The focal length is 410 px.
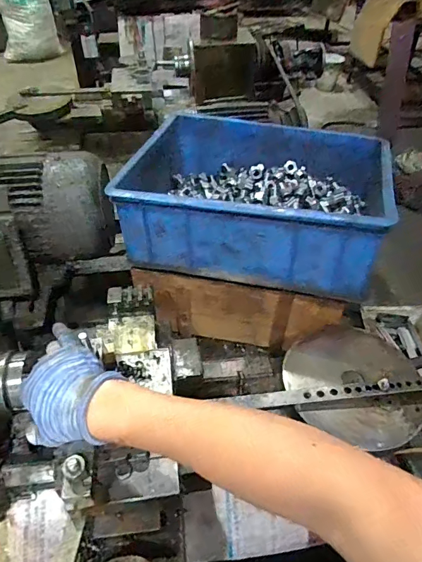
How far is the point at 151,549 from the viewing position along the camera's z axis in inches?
16.82

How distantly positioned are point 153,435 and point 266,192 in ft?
1.511

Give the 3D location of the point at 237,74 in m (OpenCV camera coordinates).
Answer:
(0.080, -0.613, 1.229)

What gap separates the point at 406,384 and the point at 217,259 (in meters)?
0.316

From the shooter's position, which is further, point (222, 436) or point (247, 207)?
point (247, 207)

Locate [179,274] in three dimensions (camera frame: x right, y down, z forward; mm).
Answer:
(-52, -11, 681)

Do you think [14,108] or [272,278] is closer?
[272,278]

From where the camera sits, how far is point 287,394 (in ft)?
1.759

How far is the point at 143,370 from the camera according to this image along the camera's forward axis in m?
0.512

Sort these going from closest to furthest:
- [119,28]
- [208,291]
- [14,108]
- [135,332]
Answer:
[135,332]
[208,291]
[14,108]
[119,28]

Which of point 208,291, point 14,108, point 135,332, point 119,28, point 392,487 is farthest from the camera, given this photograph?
point 119,28

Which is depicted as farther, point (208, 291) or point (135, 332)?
point (208, 291)

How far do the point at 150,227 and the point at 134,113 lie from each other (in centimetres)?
65.6

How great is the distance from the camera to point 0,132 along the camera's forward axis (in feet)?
4.451

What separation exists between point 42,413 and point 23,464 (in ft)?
0.585

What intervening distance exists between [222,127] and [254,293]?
0.338 meters

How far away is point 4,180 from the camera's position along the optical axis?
674 mm

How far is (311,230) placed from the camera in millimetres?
562

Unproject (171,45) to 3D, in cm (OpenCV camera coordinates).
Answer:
(-24.1, -144.2, 253.2)

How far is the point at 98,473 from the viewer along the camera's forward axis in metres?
0.425

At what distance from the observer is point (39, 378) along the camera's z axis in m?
0.396

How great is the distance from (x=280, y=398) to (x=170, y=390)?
14.6 cm

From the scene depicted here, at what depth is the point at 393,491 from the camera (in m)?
0.236
